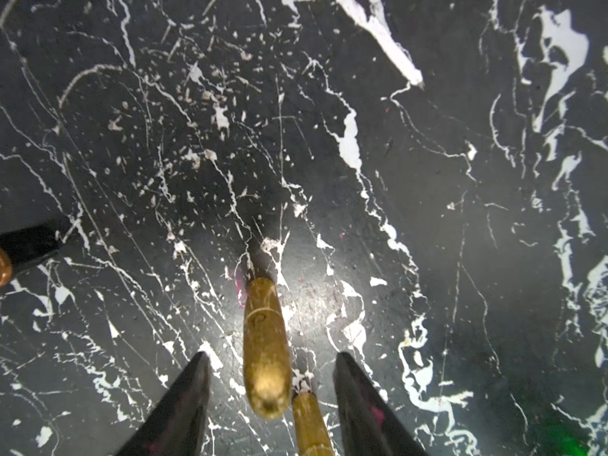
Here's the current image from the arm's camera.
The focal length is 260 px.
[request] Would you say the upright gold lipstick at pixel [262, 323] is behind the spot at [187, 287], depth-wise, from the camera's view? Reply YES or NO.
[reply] NO
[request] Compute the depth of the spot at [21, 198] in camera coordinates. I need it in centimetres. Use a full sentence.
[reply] The spot at [21, 198] is at a depth of 11.1 centimetres.
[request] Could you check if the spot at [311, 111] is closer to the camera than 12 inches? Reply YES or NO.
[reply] YES
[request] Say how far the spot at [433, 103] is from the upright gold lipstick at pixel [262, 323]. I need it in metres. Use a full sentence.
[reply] The distance of the spot at [433, 103] from the upright gold lipstick at pixel [262, 323] is about 0.136 metres.
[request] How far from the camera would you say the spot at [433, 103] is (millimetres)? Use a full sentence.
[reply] The distance between the lens and the spot at [433, 103] is 143 millimetres.
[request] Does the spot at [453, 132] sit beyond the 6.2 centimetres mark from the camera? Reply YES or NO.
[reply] YES
